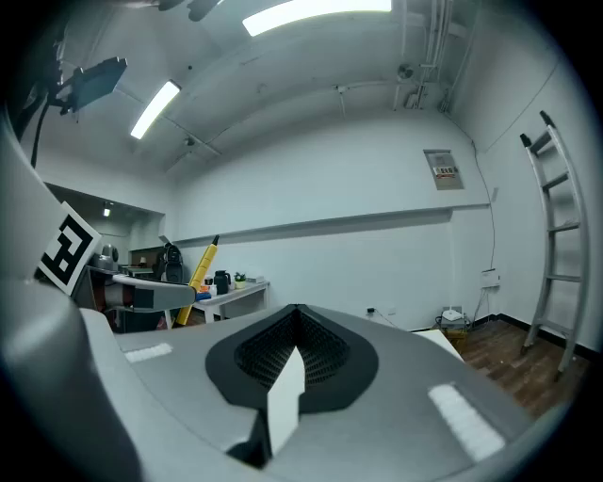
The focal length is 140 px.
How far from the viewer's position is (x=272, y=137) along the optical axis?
2.006 metres

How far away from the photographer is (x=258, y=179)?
198.7 cm

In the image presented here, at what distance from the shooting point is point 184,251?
2554mm

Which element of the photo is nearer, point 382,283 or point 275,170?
point 382,283

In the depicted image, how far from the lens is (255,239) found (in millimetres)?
2002

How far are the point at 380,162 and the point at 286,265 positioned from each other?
172.4 cm

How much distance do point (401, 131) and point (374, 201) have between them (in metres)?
1.124

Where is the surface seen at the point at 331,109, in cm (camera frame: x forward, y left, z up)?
(162.3, -42.9, 187.6)

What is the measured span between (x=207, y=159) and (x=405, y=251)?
12.921 ft

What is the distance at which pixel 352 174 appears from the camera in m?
1.544

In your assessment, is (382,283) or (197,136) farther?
(197,136)

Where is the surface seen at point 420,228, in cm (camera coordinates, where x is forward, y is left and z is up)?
(133.2, -134.5, 11.8)

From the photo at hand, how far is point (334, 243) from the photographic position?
64.67 inches

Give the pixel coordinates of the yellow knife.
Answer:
(203, 262)

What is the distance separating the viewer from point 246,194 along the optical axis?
203.6 cm

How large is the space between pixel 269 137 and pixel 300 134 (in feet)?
1.779

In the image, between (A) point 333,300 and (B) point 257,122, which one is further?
(B) point 257,122

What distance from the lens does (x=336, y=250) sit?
1625 millimetres
